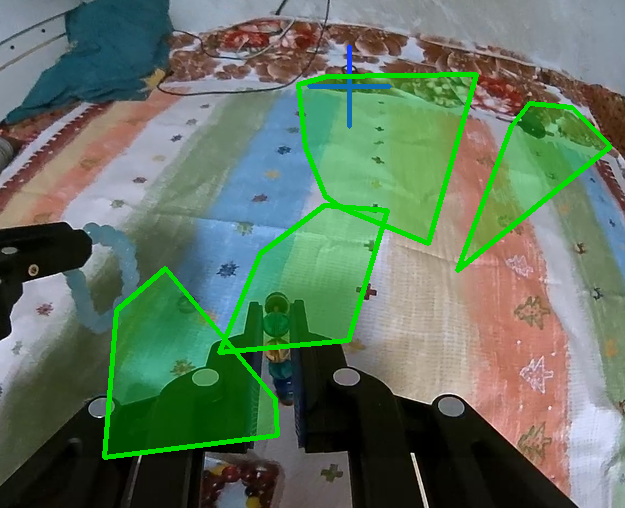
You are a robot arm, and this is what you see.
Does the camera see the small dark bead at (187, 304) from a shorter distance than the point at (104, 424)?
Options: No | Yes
No
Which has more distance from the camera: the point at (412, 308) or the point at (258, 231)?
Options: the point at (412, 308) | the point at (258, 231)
the point at (258, 231)
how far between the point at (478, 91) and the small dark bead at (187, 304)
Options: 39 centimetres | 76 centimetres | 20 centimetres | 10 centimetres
76 centimetres
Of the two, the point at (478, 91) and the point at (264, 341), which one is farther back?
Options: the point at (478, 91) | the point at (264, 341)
the point at (478, 91)
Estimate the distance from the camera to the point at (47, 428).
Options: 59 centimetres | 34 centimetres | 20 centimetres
20 centimetres
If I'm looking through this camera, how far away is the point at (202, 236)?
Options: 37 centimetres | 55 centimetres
37 centimetres
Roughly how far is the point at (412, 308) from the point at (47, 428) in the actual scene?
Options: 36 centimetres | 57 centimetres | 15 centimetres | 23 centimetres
36 centimetres
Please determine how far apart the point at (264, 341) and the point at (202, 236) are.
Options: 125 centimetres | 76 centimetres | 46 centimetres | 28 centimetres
28 centimetres
